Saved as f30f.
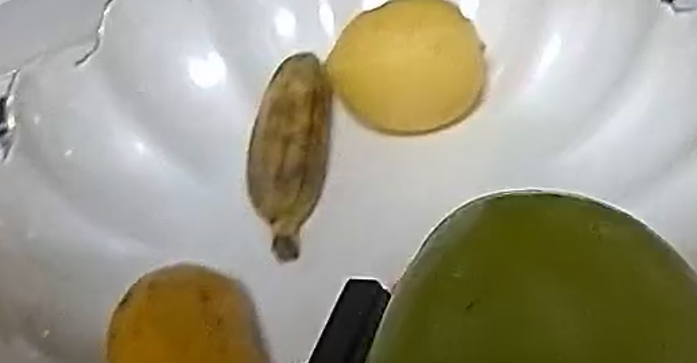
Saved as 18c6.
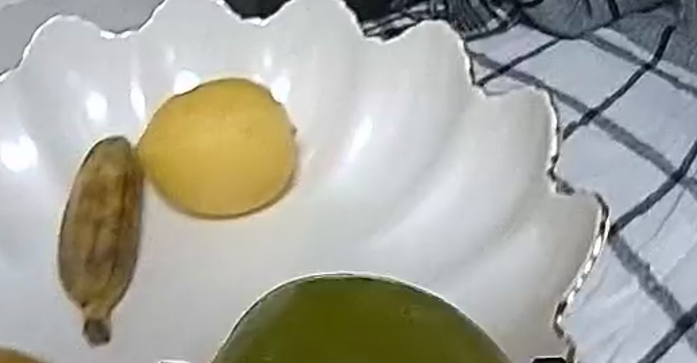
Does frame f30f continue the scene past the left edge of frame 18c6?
yes
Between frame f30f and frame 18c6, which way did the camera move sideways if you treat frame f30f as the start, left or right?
right
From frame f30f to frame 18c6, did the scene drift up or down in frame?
down
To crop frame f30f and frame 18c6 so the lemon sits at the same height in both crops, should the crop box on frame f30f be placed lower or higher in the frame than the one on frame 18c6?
higher
